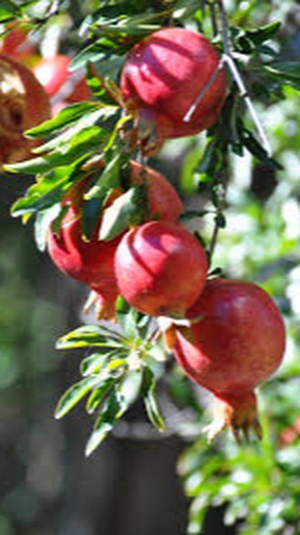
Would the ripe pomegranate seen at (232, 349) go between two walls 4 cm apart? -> No.
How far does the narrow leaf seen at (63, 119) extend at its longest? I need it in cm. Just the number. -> 5
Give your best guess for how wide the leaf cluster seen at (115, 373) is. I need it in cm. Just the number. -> 8
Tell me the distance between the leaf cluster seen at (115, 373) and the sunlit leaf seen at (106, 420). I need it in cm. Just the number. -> 5
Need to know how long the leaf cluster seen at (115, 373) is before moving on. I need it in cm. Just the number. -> 11
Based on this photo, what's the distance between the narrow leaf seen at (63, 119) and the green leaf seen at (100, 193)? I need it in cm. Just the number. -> 8
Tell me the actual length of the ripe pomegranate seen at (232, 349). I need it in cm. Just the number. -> 10
